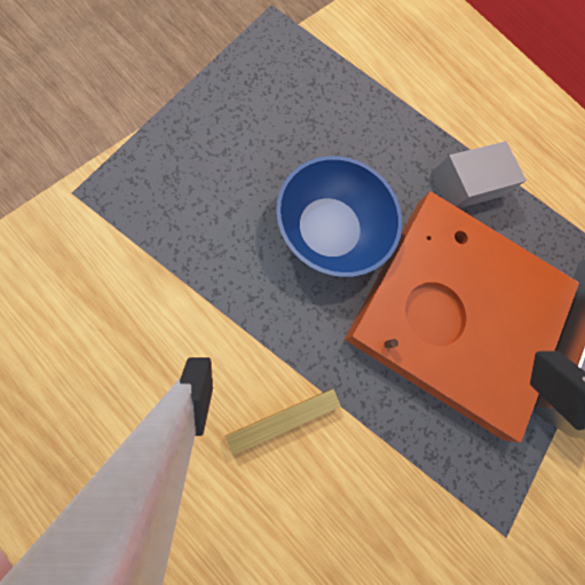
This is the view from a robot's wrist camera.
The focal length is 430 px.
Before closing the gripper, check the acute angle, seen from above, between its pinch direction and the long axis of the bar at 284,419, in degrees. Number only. 21
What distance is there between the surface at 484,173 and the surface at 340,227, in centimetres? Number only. 12.6
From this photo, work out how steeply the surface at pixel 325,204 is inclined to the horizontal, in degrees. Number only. 1
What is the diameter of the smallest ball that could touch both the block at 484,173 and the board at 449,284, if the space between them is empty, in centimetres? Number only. 0.7
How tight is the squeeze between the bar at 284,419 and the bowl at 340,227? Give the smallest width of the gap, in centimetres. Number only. 8.1
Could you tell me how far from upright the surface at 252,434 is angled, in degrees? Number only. 90
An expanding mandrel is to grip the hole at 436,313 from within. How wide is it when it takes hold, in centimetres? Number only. 4.8
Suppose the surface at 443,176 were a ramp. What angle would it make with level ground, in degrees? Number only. 90
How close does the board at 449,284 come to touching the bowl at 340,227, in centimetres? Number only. 0.9
